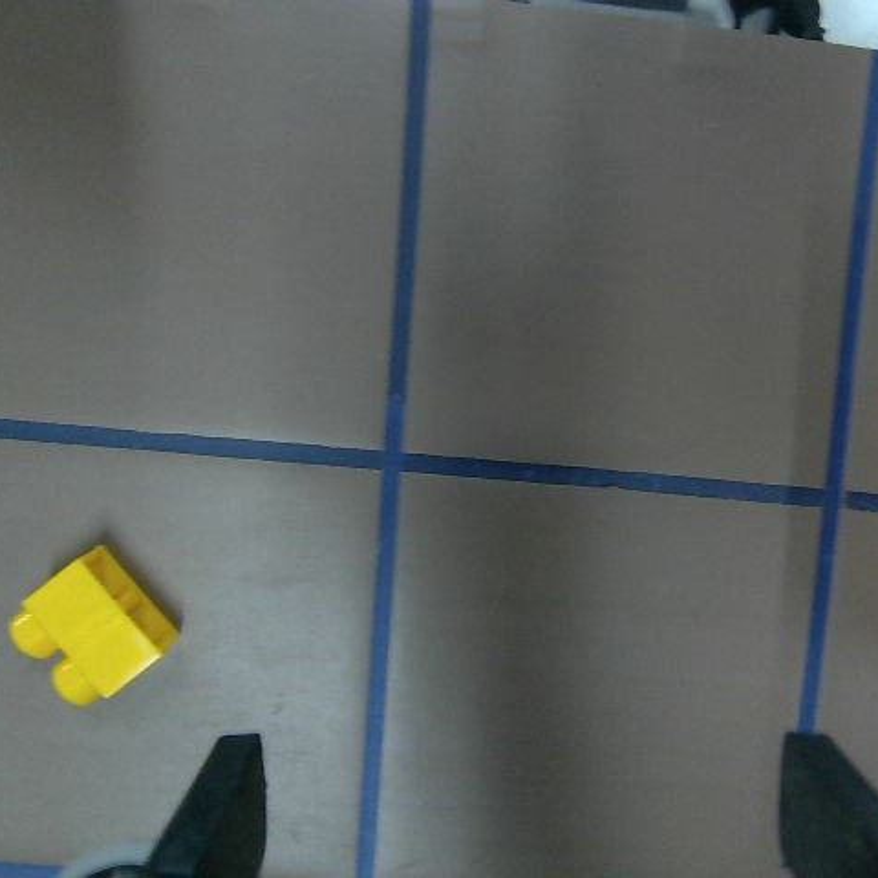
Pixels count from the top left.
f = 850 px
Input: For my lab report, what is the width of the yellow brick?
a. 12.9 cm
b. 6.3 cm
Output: b
